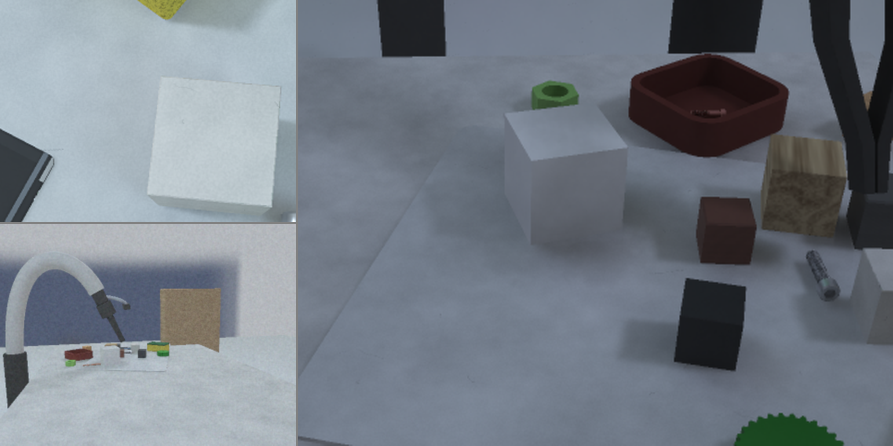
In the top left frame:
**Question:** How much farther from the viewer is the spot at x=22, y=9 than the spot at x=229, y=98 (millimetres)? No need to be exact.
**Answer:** By about 59 mm.

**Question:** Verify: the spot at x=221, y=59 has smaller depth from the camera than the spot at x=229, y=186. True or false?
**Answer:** False

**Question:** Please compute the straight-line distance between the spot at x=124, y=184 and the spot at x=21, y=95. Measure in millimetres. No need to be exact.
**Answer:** It comes to 54 mm.

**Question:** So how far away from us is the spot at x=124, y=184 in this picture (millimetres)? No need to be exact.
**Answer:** Depth: 193 mm.

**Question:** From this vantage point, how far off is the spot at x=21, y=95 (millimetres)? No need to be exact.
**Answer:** It's roughly 208 mm from the lens.

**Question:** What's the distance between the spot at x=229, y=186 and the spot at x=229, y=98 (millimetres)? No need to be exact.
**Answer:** Approximately 27 mm.

